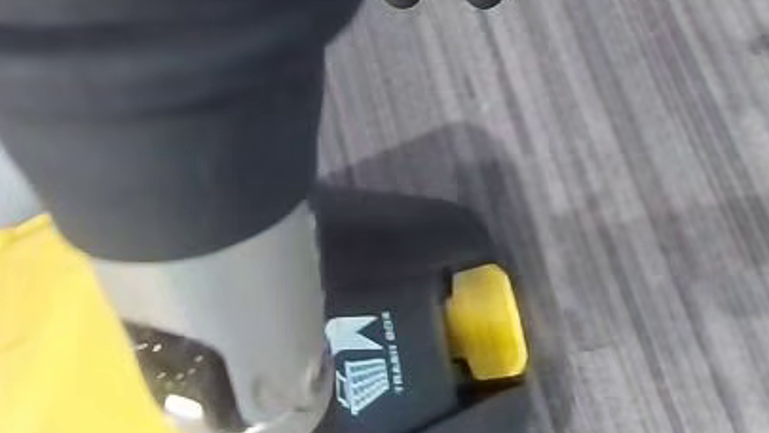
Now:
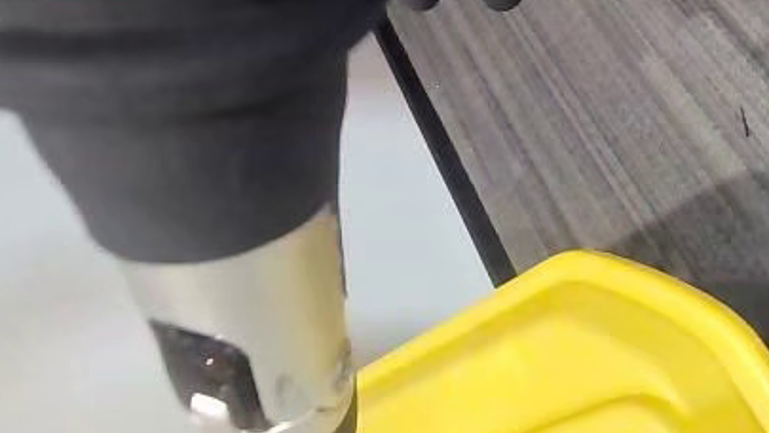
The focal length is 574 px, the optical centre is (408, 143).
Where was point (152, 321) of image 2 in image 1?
on the gripper
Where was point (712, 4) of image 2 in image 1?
out of view
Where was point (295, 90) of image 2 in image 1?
on the gripper
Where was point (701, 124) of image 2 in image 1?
[449, 83]
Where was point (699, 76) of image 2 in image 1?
[456, 45]
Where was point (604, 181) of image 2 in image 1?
[380, 115]
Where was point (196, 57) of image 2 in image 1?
on the gripper
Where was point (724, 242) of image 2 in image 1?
[442, 175]
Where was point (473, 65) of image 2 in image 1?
out of view
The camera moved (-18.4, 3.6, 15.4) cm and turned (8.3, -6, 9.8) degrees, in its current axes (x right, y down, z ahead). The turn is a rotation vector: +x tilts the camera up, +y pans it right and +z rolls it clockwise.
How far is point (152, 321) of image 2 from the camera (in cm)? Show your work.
Same point in image 1: it moves with the camera, so can't triangulate
Depth ≈ 6.6 cm
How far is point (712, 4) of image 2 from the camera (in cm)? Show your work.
Same point in image 1: out of view, so can't triangulate
Depth ≈ 61.6 cm
